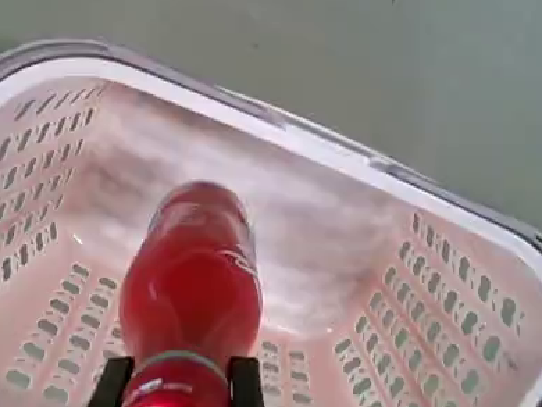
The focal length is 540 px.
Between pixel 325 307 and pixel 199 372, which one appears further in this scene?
pixel 325 307

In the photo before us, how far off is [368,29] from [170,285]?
25.9 cm

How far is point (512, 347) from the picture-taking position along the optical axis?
0.250 meters

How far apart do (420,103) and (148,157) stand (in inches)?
7.64

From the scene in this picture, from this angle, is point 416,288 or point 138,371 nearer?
point 138,371

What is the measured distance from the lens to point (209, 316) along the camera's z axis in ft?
0.530

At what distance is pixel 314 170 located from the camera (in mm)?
378

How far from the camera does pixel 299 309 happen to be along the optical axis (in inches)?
16.33

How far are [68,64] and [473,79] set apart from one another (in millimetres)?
286

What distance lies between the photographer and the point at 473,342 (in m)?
0.275

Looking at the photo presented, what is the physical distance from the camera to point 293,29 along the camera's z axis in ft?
1.186

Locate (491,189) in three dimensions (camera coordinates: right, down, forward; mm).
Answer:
(160, -10, 411)

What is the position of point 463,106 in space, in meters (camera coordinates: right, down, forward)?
(0.133, -0.068, 0.387)

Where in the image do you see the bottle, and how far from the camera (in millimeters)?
(192, 286), 169 millimeters

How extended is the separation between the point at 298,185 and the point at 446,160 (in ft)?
0.363

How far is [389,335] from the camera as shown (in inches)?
13.77

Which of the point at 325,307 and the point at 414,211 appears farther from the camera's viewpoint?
the point at 325,307

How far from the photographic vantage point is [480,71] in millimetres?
378
